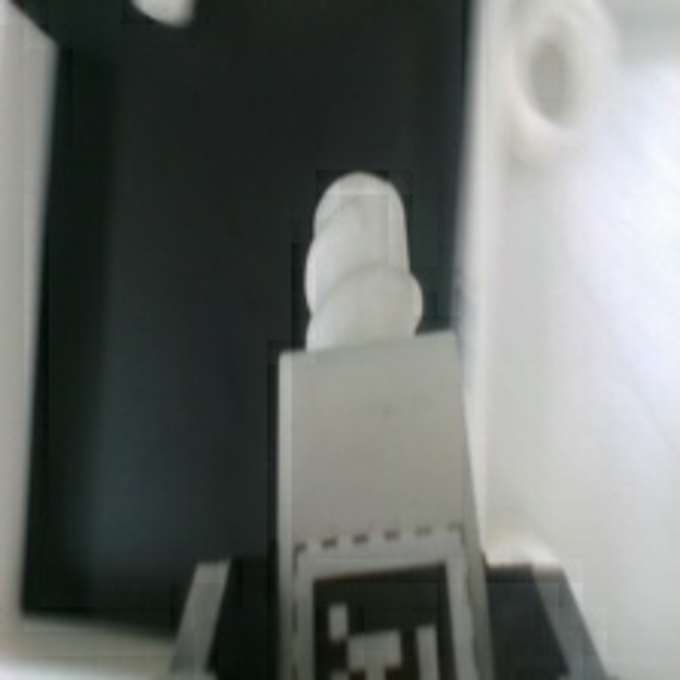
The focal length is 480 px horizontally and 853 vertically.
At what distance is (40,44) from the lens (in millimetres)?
226

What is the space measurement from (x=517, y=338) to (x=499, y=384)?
13 mm

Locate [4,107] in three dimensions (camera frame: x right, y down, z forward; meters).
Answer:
(-0.152, -0.057, 0.214)

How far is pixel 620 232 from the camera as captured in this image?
0.201 metres

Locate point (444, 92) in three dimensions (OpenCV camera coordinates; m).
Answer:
(0.043, -0.059, 0.208)

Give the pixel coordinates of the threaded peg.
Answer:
(362, 259)

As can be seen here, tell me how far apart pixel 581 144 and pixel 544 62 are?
25 millimetres

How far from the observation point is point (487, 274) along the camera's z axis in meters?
0.207

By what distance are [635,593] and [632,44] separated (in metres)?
0.129

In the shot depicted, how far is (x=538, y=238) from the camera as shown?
0.204 metres

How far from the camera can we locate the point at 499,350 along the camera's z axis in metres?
0.207

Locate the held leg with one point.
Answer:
(371, 456)

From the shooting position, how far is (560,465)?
0.204 meters

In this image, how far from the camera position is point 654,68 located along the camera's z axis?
0.651 ft

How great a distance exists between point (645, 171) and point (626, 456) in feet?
0.220

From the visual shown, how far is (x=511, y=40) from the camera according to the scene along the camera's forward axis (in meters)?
0.204
